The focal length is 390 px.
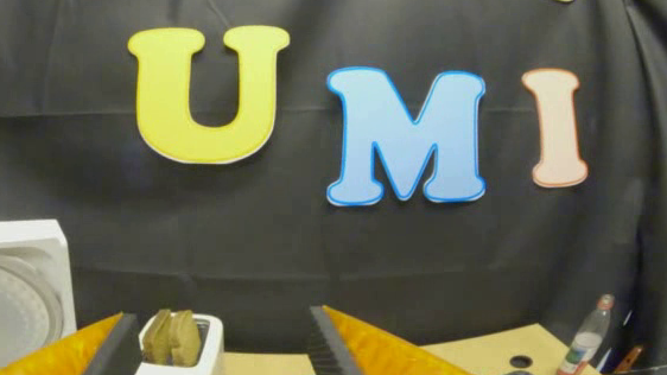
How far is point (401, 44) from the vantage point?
768mm

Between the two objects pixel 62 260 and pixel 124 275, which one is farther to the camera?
pixel 124 275

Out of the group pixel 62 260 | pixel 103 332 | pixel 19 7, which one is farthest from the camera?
pixel 19 7

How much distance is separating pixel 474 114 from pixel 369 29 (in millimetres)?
310

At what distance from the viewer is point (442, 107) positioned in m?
0.79

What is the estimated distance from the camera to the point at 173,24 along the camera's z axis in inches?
28.00

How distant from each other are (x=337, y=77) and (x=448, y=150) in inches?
11.59

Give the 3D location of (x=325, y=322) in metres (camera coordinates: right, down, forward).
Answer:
(0.000, 0.060, 0.142)

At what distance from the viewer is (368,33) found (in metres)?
0.76

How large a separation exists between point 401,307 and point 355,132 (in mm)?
465

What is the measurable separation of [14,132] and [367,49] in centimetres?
86.0

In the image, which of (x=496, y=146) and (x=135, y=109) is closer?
(x=135, y=109)

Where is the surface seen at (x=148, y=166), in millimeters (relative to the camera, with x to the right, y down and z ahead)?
(-387, -47, 729)

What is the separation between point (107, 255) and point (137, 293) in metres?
0.12

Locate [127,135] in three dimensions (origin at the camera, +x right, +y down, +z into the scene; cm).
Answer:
(-43.6, -12.3, 71.3)

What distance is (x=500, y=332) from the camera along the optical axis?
2.885 feet

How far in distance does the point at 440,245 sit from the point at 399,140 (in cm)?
27.7

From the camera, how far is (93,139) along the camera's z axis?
2.295 feet

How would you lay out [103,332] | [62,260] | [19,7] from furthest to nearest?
[19,7]
[62,260]
[103,332]

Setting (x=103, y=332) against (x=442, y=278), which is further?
(x=442, y=278)

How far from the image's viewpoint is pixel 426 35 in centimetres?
77.0

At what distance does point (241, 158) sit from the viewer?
760 millimetres

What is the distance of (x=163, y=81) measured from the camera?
0.71 m
